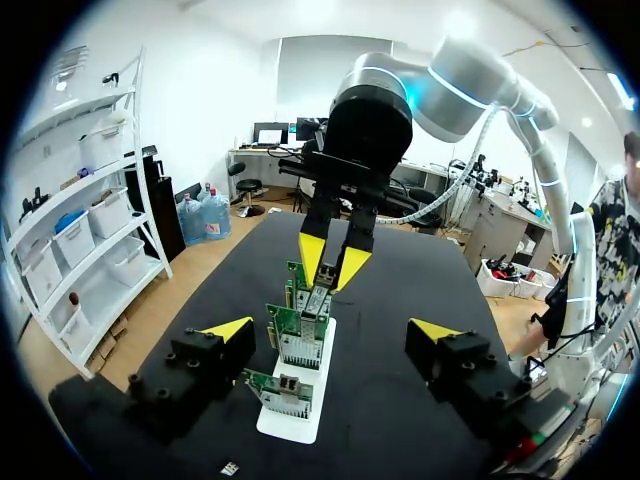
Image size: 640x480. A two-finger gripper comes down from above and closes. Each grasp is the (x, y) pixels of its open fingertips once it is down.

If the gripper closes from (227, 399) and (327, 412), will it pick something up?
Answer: No

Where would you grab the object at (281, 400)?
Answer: [[233, 380], [326, 394]]

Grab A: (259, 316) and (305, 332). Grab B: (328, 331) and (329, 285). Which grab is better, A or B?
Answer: B

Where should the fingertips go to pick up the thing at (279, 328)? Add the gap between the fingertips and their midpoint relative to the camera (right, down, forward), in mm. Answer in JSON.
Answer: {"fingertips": [[285, 298], [351, 325]], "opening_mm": 72, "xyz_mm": [-12, 65, 195]}

